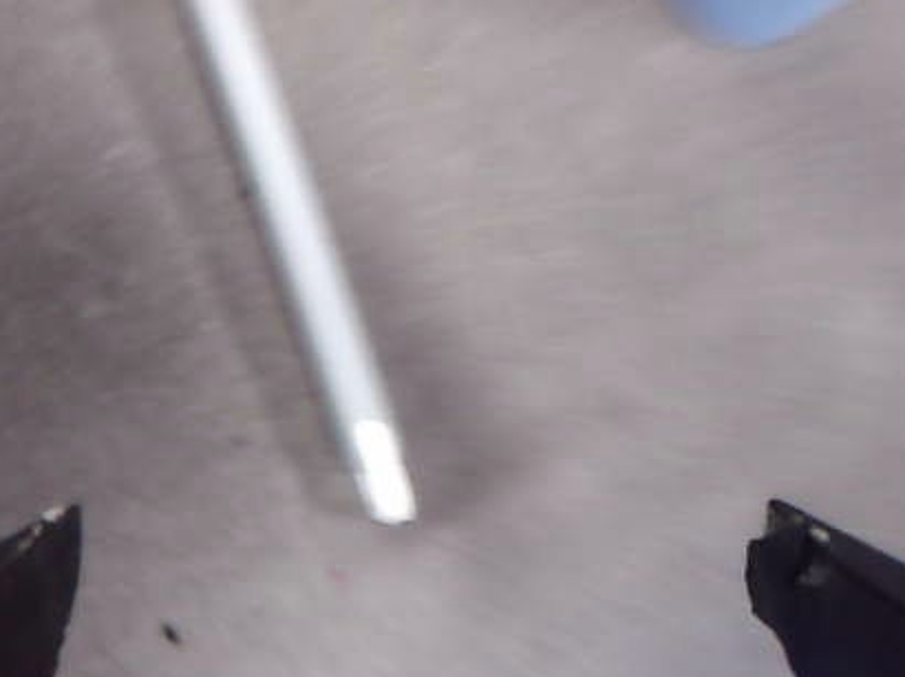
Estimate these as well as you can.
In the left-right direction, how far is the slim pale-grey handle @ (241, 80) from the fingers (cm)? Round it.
5 centimetres to the left
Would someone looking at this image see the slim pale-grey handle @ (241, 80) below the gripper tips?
No
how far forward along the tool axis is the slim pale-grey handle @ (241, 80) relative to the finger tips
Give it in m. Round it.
About 0.17 metres
